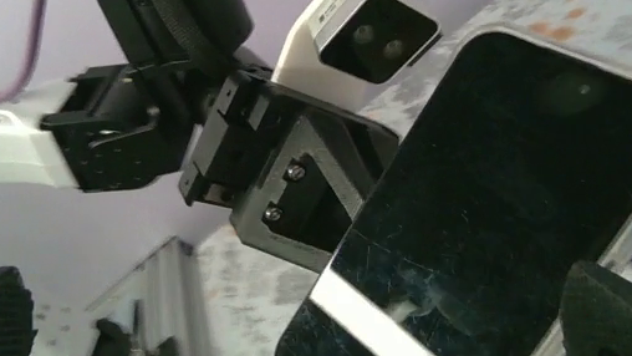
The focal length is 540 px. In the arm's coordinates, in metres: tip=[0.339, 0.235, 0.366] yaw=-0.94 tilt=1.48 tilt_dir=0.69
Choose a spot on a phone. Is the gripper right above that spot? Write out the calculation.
Phone: at (534, 176)
Spot straight below the gripper: below the image
Error right in the image ≈ 0.044 m
Error up in the image ≈ 0.059 m
Image right, in the arm's axes = (cos(yaw), sin(yaw)) = (cos(-0.94), sin(-0.94)) = (0.590, -0.808)
Image up, in the arm's axes = (-sin(yaw), cos(yaw)) = (0.808, 0.590)
Move = error right · image right + error up · image up = 0.044 · (0.590, -0.808) + 0.059 · (0.808, 0.590) = (0.074, -0.001) m
New position = tip + move = (0.339, 0.235) + (0.074, -0.001) = (0.413, 0.234) m
Length of the move = √(0.074² + (-0.001)²) = 0.074 m
Lined up (within 0.02 m)? 0.074 ≥ 0.02, so no
